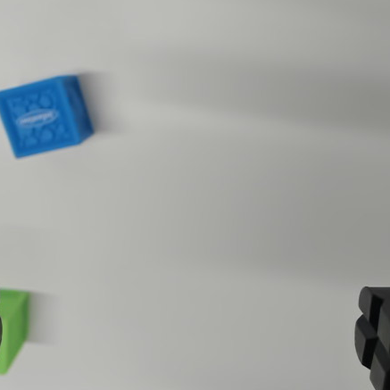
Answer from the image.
- The plain white tabletop located at column 253, row 194 and the blue cube located at column 43, row 115: which one is nearer to the camera?
A. the blue cube
B. the plain white tabletop
- A. the blue cube
- Between the plain white tabletop located at column 253, row 194 and the blue cube located at column 43, row 115, how far is it?
A. 3.3 cm
B. 19.4 cm
C. 10.7 cm
D. 5.9 cm
- B. 19.4 cm
- Check whether the blue cube located at column 43, row 115 measures more than 3 cm from side to side.
A. Yes
B. No
- A. Yes
